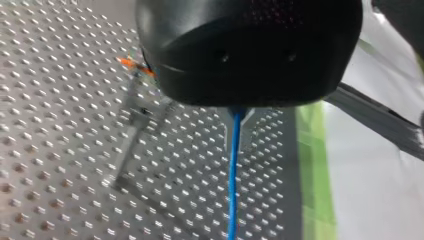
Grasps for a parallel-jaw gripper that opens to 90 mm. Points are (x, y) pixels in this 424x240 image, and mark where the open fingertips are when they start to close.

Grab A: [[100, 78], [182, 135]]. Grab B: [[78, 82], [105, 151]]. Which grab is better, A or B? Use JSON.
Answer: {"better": "A", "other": "misses"}

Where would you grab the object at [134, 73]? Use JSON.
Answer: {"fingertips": [[125, 120], [158, 94]]}

